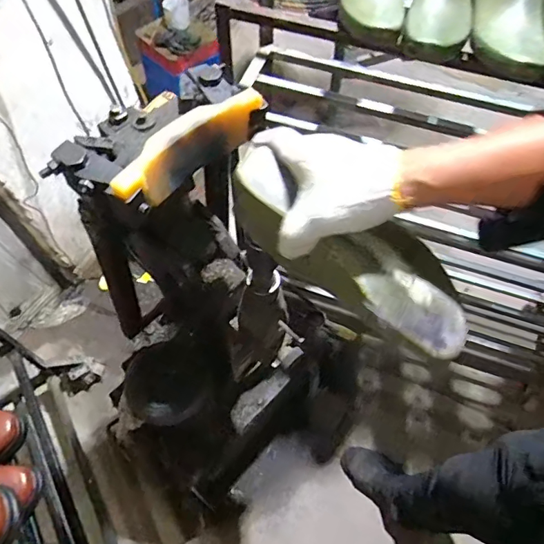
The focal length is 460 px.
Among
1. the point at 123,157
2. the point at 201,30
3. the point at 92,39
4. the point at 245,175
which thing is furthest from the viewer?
the point at 201,30

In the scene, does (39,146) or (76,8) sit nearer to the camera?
(76,8)

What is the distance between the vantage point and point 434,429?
138.3cm

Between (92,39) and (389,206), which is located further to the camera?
(92,39)

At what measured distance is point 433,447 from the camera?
1.347 metres

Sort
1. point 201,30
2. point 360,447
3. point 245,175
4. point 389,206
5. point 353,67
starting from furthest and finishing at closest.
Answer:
point 201,30 → point 360,447 → point 353,67 → point 245,175 → point 389,206

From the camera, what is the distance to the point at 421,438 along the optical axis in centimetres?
136.2

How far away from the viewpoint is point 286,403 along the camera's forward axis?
1352 millimetres

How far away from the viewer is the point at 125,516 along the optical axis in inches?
49.81

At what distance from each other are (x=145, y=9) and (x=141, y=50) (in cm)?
33.0

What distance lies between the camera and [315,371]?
1360 millimetres

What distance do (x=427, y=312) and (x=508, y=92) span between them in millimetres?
733

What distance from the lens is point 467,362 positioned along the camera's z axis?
4.954 ft

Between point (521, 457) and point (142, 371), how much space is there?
0.731 meters

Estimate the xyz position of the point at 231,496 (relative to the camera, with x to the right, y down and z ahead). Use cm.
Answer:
(-11.3, 62.4, 128.7)

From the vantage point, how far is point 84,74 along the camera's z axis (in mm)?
1221

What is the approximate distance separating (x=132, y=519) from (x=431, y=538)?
0.804 meters

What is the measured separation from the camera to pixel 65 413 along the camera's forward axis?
53.36 inches

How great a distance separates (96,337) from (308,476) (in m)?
0.797

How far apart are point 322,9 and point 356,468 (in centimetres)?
114.8

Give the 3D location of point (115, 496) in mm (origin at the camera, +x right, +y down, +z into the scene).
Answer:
(-440, 630, 1300)

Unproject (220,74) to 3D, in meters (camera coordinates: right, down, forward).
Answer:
(-0.067, -0.256, 0.599)

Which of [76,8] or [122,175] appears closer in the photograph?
[122,175]
